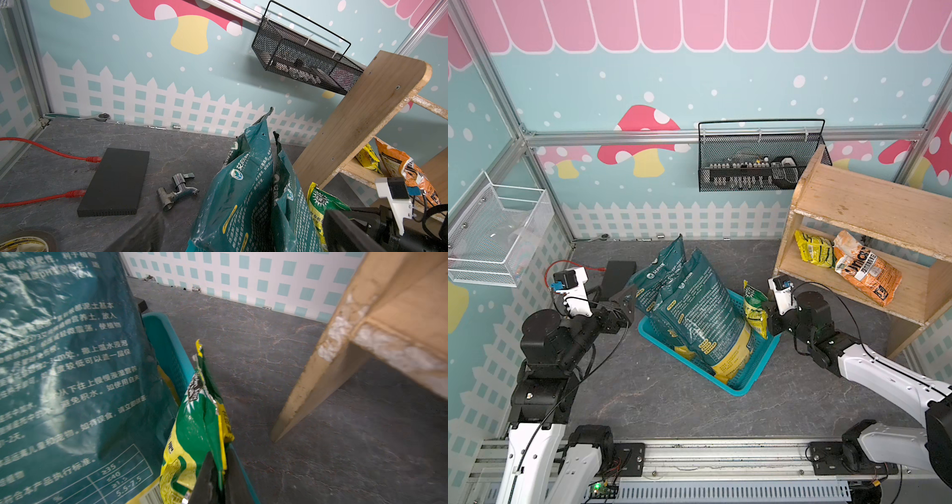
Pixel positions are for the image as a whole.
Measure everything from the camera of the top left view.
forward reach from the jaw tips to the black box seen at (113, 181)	0.226 m
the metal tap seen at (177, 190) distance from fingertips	0.398 m
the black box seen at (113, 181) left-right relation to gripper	left
